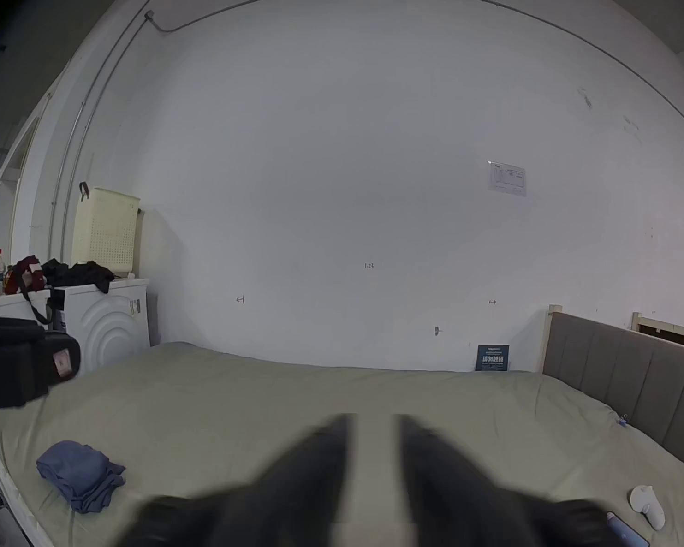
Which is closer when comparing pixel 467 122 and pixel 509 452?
pixel 509 452

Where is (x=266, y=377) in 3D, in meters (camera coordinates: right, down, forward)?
(-0.297, 0.390, 0.930)

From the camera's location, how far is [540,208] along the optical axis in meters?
1.06

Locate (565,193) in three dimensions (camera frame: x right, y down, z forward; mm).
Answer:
(1181, -484, 1035)

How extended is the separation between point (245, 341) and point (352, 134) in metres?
1.16

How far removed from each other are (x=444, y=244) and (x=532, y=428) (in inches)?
33.45

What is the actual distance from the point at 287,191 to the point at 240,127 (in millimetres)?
537

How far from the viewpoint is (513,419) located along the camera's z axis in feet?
1.91

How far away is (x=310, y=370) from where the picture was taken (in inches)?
40.89

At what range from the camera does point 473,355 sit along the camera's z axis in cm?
110.5

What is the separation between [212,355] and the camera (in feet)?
3.63

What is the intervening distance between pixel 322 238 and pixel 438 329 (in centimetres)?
68.4

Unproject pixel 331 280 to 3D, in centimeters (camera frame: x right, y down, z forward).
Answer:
(-4.7, 3.2, 120.5)

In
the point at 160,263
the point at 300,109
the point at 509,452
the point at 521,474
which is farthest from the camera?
the point at 160,263

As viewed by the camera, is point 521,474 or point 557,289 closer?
point 521,474

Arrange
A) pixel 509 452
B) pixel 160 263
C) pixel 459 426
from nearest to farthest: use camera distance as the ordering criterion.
1. pixel 509 452
2. pixel 459 426
3. pixel 160 263

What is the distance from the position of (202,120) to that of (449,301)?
1772mm

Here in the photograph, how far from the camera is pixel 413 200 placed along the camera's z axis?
1161mm

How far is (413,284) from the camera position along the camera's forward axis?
3.787ft

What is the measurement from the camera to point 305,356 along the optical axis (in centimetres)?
121.4

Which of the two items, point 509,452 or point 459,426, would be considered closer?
point 509,452

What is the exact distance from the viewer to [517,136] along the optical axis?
1.08 metres

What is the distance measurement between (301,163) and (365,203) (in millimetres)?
383
